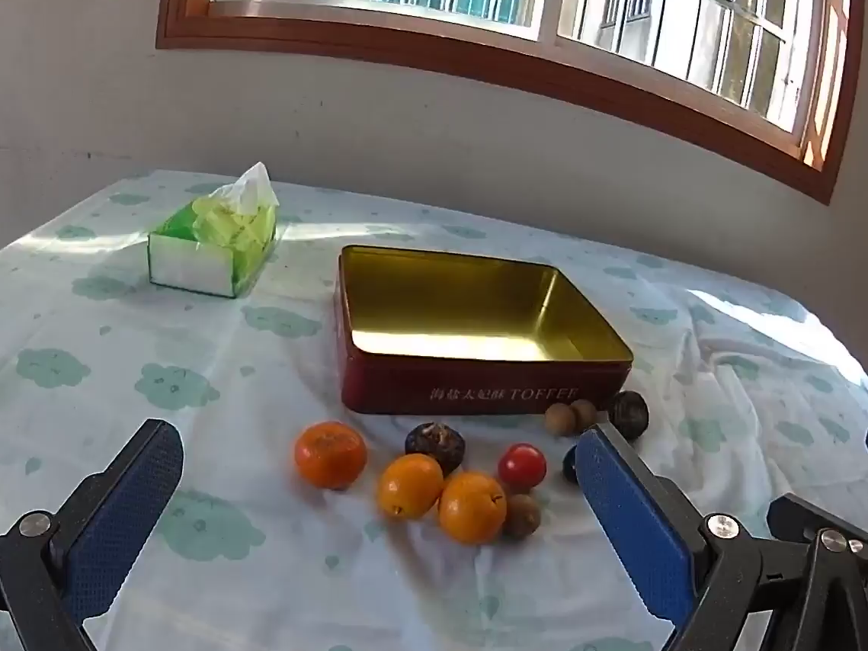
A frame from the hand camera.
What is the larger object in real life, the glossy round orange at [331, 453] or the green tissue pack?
green tissue pack
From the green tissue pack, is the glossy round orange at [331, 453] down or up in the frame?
down
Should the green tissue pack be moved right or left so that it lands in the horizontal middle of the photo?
right
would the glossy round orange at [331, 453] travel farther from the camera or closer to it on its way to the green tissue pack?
farther
